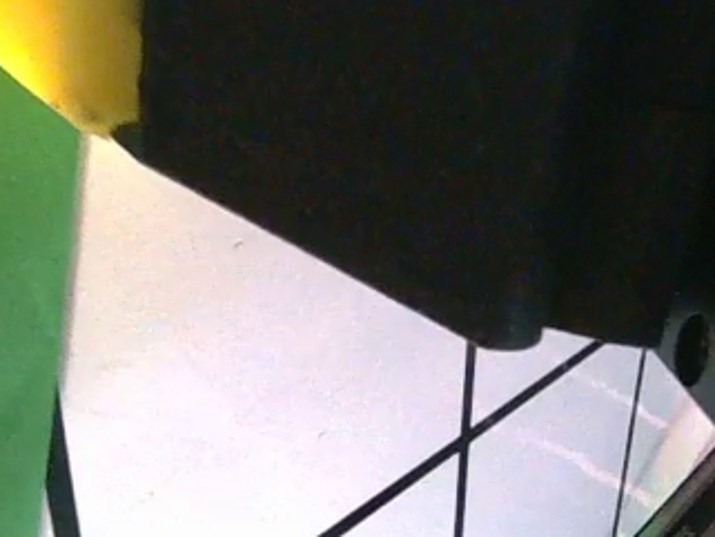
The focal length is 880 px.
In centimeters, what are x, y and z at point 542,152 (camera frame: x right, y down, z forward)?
(1.2, -0.8, 6.0)

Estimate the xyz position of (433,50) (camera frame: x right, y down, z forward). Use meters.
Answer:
(0.005, -0.014, 0.059)

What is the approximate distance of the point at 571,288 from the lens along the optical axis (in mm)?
70

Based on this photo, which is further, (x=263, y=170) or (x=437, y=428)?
(x=437, y=428)

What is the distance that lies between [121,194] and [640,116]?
2.75 inches

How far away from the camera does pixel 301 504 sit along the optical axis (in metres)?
0.16

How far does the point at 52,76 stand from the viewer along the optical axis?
6.5 cm

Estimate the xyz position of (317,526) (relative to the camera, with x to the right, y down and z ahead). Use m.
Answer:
(-0.008, 0.049, 0.165)

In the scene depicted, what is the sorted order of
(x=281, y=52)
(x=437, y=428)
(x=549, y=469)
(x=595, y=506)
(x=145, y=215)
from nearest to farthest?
(x=281, y=52), (x=145, y=215), (x=437, y=428), (x=549, y=469), (x=595, y=506)

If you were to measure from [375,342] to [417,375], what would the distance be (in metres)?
0.02

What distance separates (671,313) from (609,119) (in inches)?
0.88

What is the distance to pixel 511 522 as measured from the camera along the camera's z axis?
0.23 metres

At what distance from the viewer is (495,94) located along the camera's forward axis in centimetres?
5.9

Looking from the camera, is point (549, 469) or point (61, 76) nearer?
point (61, 76)

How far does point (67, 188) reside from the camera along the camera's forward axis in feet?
0.34

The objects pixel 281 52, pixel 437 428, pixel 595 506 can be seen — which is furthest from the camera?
pixel 595 506

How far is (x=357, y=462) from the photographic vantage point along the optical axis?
0.17 m

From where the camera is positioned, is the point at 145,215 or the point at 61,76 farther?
the point at 145,215

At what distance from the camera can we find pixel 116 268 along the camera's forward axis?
11.4 centimetres

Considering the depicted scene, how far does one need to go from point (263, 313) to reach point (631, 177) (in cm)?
8.1

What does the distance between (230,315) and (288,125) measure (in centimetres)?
7.4

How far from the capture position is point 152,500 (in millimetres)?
130
